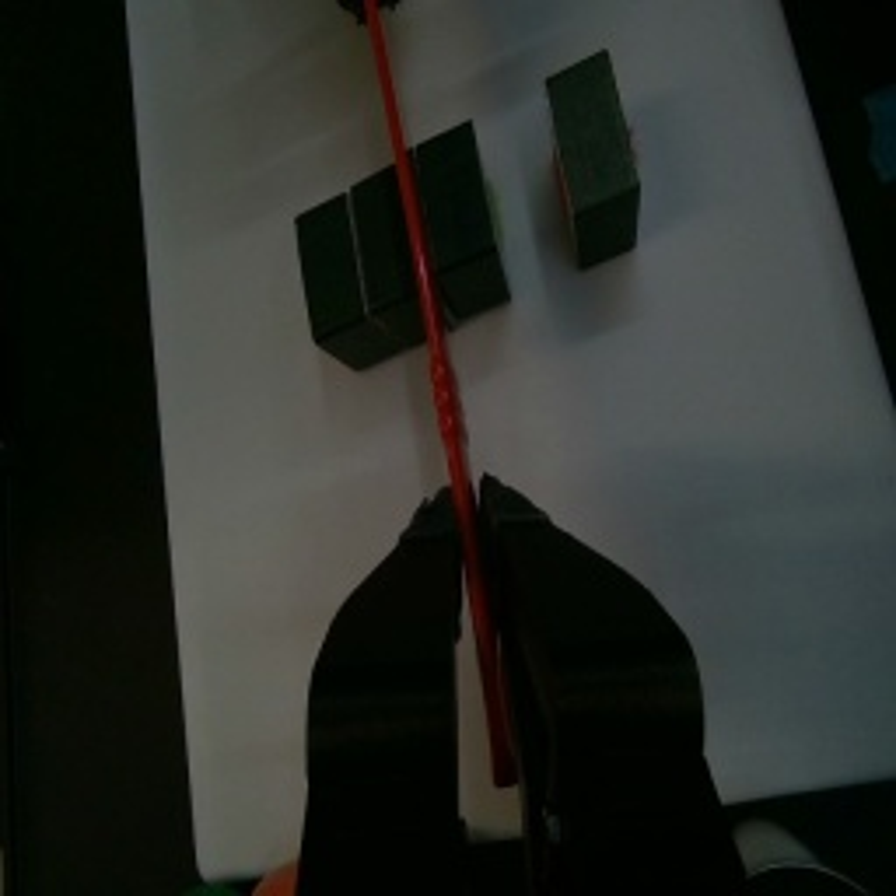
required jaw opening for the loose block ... 22 millimetres.
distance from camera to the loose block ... 165 millimetres.
